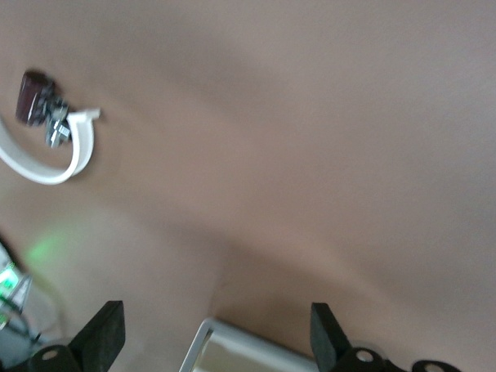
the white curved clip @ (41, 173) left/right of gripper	left
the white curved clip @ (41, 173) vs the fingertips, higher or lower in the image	higher
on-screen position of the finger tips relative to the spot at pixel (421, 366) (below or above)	above
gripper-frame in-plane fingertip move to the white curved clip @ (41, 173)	25.2 cm to the left, 7.4 cm up
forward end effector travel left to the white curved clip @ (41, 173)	26.3 cm
